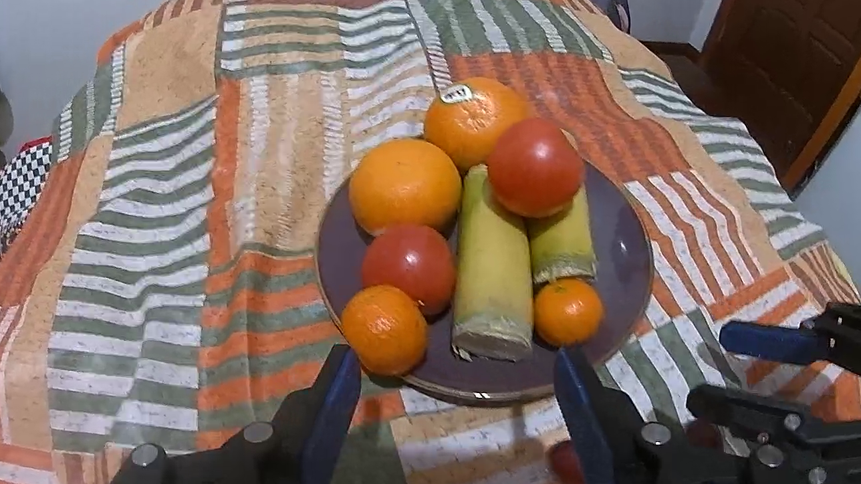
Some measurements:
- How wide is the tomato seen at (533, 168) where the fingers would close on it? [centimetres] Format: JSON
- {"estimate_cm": 4.5}
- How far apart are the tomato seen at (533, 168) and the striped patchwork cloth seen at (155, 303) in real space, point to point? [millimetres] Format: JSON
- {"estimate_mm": 230}
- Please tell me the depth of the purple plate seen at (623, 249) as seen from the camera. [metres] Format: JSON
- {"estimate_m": 0.231}
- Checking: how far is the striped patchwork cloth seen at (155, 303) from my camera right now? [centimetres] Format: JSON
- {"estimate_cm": 19.7}
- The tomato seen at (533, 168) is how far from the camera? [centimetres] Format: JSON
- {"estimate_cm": 18.7}
